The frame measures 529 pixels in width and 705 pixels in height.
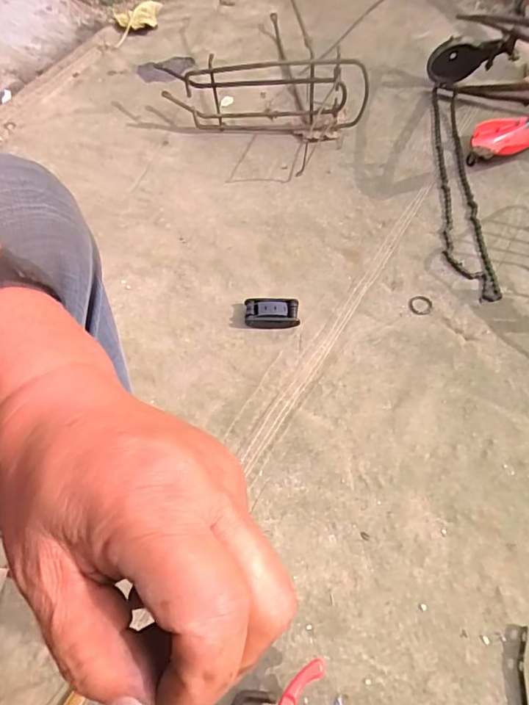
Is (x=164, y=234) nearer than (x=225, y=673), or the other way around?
(x=225, y=673)

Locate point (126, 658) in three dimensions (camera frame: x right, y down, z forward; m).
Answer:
(-0.042, 0.094, 0.151)

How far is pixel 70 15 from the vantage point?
3.856 feet

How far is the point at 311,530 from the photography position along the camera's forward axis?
25.83 inches

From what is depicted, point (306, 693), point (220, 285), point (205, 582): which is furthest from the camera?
point (220, 285)

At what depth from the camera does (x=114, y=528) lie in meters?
0.146

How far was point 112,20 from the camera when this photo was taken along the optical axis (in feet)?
3.888

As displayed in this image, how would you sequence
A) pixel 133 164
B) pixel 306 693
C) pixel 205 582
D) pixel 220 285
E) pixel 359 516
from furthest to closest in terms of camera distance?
pixel 133 164 > pixel 220 285 > pixel 359 516 > pixel 306 693 > pixel 205 582

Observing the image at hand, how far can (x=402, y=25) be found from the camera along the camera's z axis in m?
1.046

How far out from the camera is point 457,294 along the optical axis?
0.805m

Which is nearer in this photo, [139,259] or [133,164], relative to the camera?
[139,259]

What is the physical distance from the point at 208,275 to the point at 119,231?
201 mm

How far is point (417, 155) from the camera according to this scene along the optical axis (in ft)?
3.014

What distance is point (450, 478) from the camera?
0.678 metres

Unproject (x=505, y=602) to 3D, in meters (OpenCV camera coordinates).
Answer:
(0.298, 0.310, 0.611)

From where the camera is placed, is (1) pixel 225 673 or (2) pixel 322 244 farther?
(2) pixel 322 244

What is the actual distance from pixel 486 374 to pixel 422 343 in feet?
0.334

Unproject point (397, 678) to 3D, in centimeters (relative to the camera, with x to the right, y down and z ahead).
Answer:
(15.5, 38.1, 57.6)

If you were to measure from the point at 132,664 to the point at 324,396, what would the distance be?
0.603 metres

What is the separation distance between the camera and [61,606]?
6.12 inches

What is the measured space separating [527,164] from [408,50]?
0.355m

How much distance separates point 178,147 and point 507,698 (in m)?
1.013

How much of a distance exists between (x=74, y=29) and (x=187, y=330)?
887 mm
